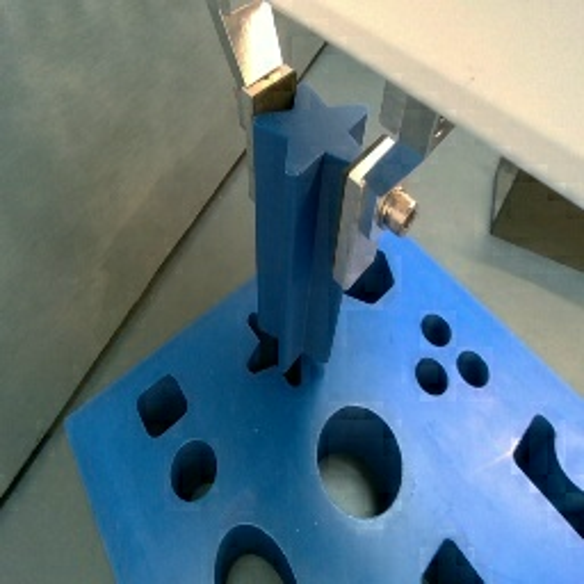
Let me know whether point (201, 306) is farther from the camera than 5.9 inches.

Yes.

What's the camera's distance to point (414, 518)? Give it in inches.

About 6.6 inches.

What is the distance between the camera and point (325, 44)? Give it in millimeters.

About 522 millimeters.

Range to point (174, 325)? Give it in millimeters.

About 275 millimeters.

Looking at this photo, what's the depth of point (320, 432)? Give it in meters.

About 0.187 meters.

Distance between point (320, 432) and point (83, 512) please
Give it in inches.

About 5.7 inches.

